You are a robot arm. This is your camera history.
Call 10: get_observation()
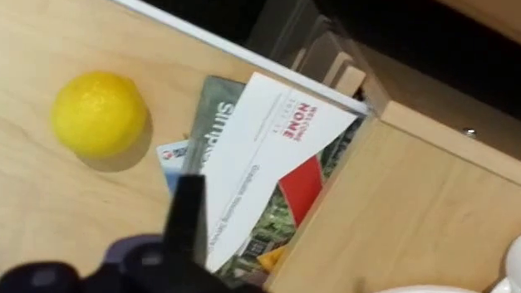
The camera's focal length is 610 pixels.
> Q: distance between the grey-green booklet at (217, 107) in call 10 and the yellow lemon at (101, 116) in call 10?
0.101m
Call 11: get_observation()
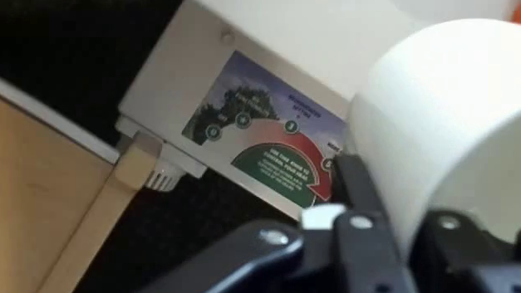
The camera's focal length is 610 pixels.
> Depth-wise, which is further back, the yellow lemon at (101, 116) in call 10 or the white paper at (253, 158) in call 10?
the white paper
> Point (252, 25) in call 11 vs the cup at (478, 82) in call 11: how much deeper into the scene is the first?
0.136m
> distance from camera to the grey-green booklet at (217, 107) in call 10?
0.516m
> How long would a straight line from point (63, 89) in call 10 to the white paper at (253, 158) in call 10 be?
0.169m
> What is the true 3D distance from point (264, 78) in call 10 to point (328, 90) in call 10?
0.058m
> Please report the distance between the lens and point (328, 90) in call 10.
0.519m
